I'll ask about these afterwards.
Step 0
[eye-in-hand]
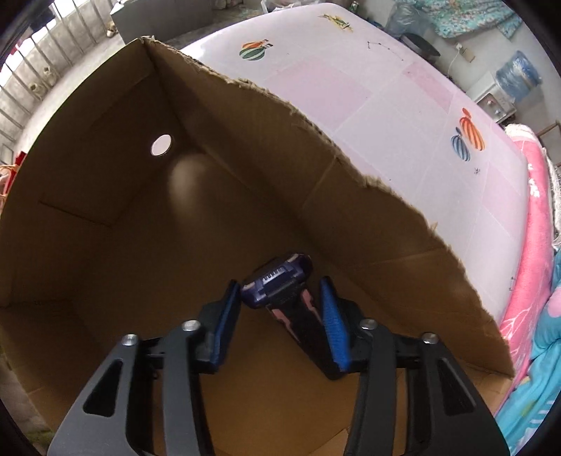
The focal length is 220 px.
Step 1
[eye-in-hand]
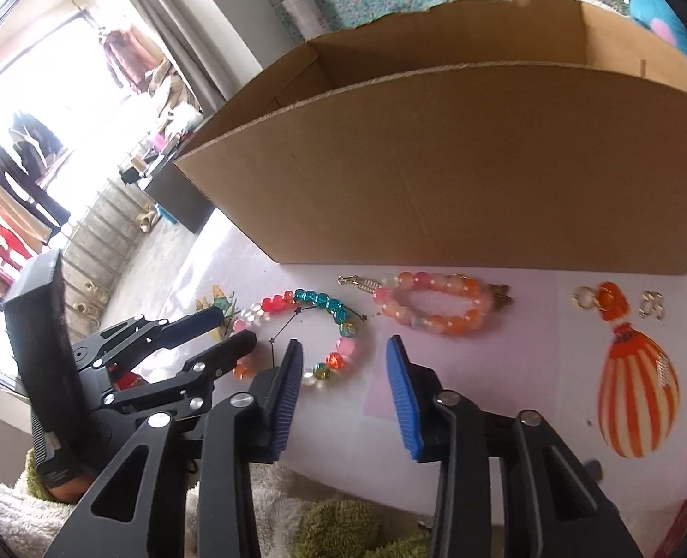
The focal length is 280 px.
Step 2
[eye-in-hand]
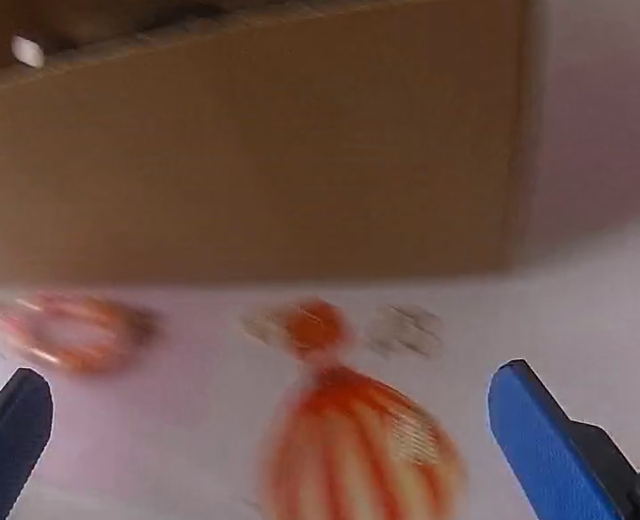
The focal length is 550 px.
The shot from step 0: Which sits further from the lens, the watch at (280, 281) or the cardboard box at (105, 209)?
the cardboard box
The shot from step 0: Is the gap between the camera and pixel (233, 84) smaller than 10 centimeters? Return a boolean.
true
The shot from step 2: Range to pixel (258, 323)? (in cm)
18.4 centimeters
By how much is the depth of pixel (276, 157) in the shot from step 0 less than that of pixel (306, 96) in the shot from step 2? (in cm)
3.2 centimeters
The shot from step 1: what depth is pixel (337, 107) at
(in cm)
8.0 centimeters
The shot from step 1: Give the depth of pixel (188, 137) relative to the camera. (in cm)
118.6 centimeters
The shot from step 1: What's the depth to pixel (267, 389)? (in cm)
8.7 centimeters
